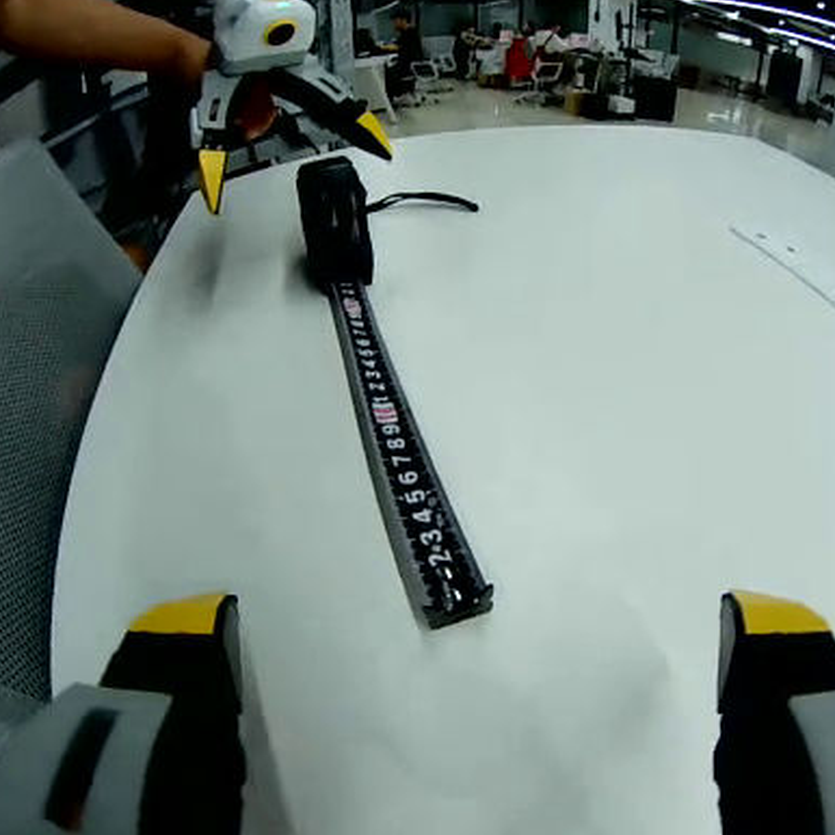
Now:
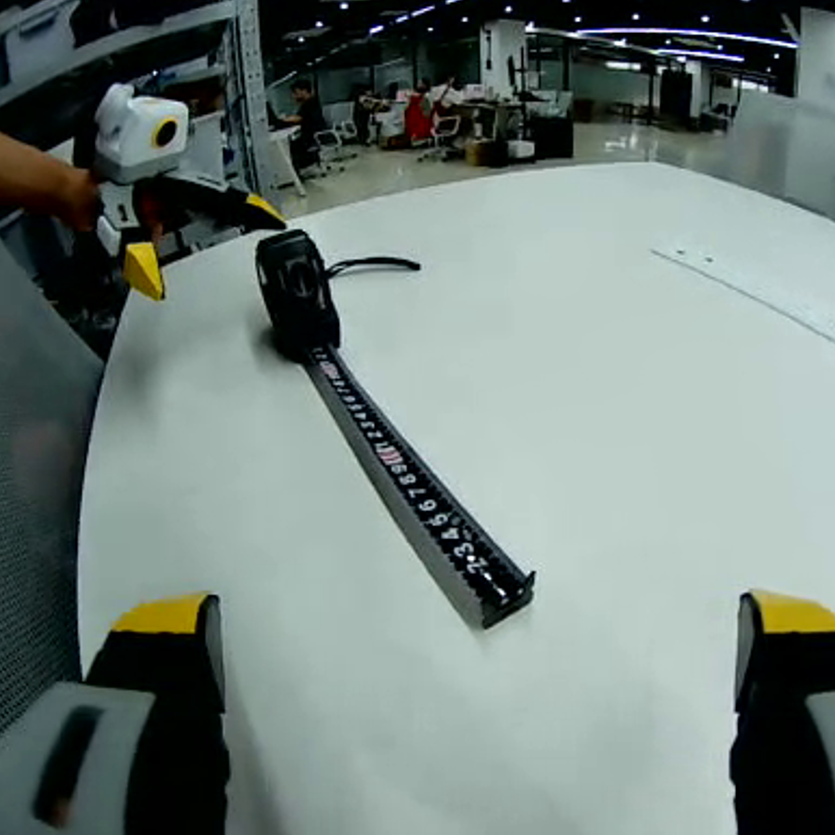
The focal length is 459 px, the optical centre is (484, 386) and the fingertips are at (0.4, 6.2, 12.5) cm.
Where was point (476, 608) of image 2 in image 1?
[425, 609]
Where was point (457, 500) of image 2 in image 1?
[439, 477]
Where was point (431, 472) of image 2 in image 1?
[421, 439]
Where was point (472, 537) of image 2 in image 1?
[444, 524]
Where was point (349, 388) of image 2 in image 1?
[366, 330]
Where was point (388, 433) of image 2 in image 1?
[391, 387]
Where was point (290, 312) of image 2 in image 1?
[324, 243]
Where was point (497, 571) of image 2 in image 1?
[459, 570]
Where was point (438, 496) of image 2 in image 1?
[421, 469]
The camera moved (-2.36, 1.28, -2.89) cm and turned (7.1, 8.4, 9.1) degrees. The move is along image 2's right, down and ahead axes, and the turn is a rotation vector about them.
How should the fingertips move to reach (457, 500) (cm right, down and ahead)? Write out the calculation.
In image 1: (439, 477)
Lens distortion: small
Corrected for the turn = (439, 477) rotated by (-7.1, -8.4, -9.1) degrees = (388, 553)
Parallax in x = 388 − 457 = -69 px
Pixels from centre = 388 − 484 = -96 px
Depth = (focal length × move right − pixels from centre × move ahead) ÷ parallax = (459 × (-2.36) − (-96) × (-2.89)) ÷ (-69) = (-1083.24 − 277.44) ÷ (-69) = -1360.68 ÷ (-69) = 19.7 cm
Right of the camera = (x − centre x) × depth ÷ focal length = (457 − 484) × 19.7 ÷ 459 = -1.2 cm
Down from the camera = (y − centre y) × depth ÷ focal length = (500 − 386) × 19.7 ÷ 459 = 4.9 cm
From the fingertips = (right, down, depth) − fingertips = (-1.2, 4.9, 19.7) − (0.4, 6.2, 12.5) = (-1.6, -1.3, 7.2) cm
Is that point where the fingertips would close? no
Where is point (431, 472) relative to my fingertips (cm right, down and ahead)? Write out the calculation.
In image 1: (421, 439)
Lens distortion: small
Corrected for the turn = (421, 439) rotated by (-7.1, -8.4, -9.1) degrees = (363, 516)
Parallax in x = 363 − 431 = -68 px
Pixels from centre = 363 − 484 = -121 px
Depth = (focal length × move right − pixels from centre × move ahead) ÷ parallax = (459 × (-2.36) − (-121) × (-2.89)) ÷ (-68) = (-1083.24 − 349.69) ÷ (-68) = -1432.93 ÷ (-68) = 21.1 cm
Right of the camera = (x − centre x) × depth ÷ focal length = (431 − 484) × 21.1 ÷ 459 = -2.4 cm
Down from the camera = (y − centre y) × depth ÷ focal length = (472 − 386) × 21.1 ÷ 459 = 4.0 cm
From the fingertips = (right, down, depth) − fingertips = (-2.4, 4.0, 21.1) − (0.4, 6.2, 12.5) = (-2.8, -2.2, 8.6) cm
Is that point where the fingertips would close? no
